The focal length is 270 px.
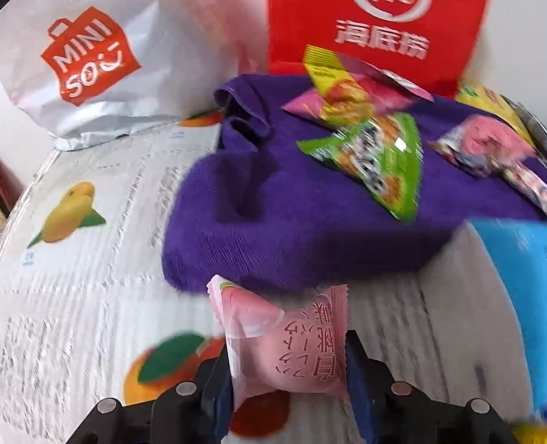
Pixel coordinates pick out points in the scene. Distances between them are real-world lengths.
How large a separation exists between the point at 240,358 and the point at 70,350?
11.0 cm

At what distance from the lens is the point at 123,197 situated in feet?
0.618

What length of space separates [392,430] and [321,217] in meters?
0.124

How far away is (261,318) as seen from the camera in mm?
96

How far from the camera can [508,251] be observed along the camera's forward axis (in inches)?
3.21

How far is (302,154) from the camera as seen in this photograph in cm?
21.0

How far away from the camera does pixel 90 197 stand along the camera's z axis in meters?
0.193

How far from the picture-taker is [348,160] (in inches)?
6.35

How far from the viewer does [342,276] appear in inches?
5.09

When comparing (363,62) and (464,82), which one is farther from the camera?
(464,82)

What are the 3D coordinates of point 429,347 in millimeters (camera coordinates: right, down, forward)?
(81, 62, 113)

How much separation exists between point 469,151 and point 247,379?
0.776 ft

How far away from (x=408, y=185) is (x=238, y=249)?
103mm

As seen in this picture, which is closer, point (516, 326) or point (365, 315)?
point (516, 326)

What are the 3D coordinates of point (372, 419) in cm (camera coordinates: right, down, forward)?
(2.7, 5.4, 5.8)

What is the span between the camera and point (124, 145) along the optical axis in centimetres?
24.0

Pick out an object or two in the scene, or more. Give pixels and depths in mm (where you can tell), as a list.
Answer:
- green triangular snack bag (377,159): 147 mm
- pink peach-print snack packet (286,341): 93 mm
- pink wrapped sweet (486,144): 177 mm
- fruit-patterned table (75,315): 126 mm
- small candy bar (537,190)
- purple cloth (297,226): 117 mm

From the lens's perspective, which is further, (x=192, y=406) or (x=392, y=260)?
(x=392, y=260)
